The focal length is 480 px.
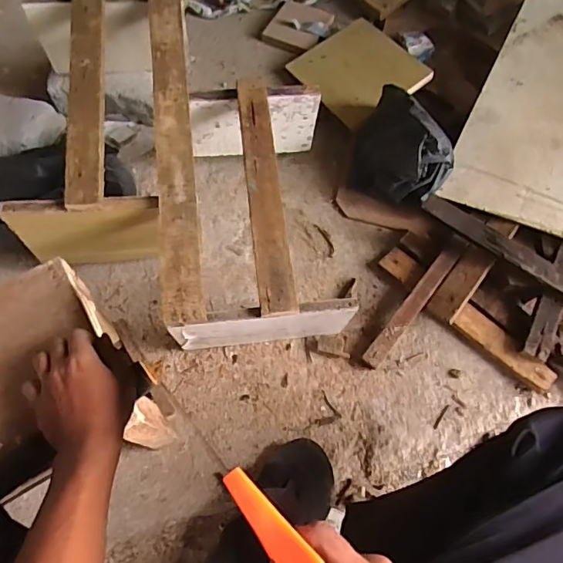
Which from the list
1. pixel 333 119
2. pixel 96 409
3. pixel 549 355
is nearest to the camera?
pixel 96 409

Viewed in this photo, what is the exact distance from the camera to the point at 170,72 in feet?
2.32

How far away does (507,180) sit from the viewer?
0.81m

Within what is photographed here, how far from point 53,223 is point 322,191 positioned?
1.471ft

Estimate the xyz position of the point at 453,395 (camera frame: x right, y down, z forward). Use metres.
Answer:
(0.260, 0.172, 0.730)

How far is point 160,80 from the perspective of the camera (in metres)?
0.71

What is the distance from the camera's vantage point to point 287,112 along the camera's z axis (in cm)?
77.4

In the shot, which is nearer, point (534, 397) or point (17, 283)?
point (17, 283)

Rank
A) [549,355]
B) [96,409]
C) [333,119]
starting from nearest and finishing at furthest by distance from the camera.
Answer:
[96,409] → [549,355] → [333,119]

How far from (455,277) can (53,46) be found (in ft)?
2.61

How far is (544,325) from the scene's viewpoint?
2.371 ft

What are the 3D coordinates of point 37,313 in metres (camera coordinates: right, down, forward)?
(-0.278, 0.036, 0.549)

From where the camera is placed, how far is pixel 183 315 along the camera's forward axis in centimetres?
59.7

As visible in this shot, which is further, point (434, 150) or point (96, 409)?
point (434, 150)

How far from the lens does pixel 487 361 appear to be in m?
0.74

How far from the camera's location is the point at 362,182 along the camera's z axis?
2.813 ft

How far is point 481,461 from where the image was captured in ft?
1.68

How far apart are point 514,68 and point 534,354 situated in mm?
512

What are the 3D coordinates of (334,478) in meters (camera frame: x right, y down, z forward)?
(0.076, 0.283, 0.693)

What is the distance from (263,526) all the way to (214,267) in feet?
1.79

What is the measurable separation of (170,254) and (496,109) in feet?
2.03

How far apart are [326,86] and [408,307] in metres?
0.48
